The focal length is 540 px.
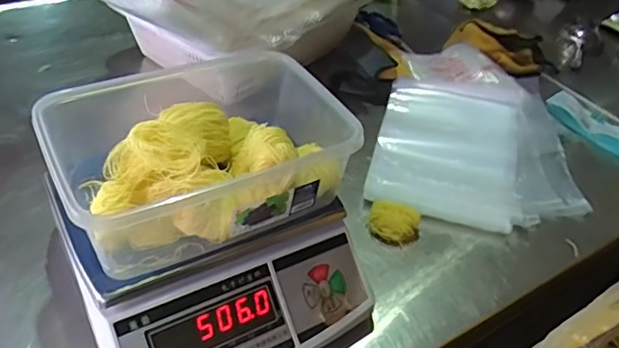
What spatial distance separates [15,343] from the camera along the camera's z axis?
544 millimetres

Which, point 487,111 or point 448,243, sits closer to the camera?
point 448,243

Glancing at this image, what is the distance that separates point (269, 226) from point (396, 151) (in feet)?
1.194

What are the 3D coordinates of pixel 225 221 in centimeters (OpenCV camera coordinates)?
(-7.7, 4.4, 49.5)

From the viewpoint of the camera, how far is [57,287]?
0.596 meters

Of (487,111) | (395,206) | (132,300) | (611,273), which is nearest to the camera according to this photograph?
(132,300)

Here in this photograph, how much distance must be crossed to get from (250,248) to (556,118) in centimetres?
66.5

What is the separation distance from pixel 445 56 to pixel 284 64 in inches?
20.00

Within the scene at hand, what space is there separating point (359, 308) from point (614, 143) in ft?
1.959

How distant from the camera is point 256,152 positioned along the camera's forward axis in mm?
499

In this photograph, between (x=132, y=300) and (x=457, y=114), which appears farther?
(x=457, y=114)

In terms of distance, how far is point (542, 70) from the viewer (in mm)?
1083

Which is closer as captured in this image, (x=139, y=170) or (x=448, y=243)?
(x=139, y=170)

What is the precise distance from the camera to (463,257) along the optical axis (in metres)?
0.684

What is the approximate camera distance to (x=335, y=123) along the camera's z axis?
55.6 centimetres

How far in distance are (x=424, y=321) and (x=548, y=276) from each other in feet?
0.642

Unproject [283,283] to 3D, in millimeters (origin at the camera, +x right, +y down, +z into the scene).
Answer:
(-26, 111, 544)

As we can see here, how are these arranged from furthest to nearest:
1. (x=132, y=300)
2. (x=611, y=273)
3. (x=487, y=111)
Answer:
(x=611, y=273) → (x=487, y=111) → (x=132, y=300)

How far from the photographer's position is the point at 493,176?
2.638 ft

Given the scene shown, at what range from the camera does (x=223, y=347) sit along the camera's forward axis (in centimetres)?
51.1

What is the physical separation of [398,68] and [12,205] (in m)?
0.641

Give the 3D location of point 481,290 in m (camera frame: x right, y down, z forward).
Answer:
(0.209, 0.141, 0.654)

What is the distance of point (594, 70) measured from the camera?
1.099 metres
